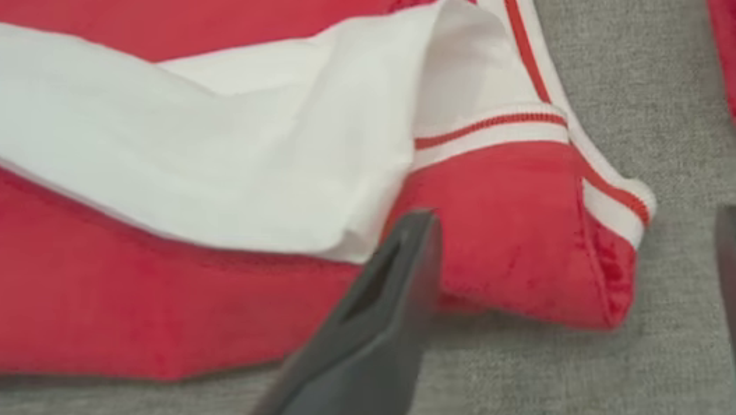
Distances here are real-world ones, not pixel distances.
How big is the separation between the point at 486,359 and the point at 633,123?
0.067 m

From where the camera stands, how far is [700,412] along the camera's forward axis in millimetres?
124

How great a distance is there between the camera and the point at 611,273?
0.433ft

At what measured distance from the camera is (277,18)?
19.3 centimetres

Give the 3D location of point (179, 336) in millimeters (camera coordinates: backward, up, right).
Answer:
(-155, -26, -37)

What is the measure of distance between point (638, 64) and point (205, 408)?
5.04 inches

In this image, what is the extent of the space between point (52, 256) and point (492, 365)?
9.7 centimetres

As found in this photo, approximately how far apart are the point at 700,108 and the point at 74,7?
17.7cm

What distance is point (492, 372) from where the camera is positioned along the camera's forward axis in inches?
5.54

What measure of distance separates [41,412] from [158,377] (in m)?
0.028

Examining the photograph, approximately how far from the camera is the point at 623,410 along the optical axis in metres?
0.129

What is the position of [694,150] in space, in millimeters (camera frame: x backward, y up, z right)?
(-150, 13, 76)

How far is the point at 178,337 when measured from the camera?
15.6 centimetres

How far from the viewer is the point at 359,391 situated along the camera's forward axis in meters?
0.082

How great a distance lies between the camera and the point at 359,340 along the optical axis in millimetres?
85

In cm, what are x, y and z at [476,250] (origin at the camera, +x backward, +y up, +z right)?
(-12.5, -0.8, 1.9)

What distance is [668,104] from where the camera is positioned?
0.519 ft

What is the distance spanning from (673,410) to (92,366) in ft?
0.394
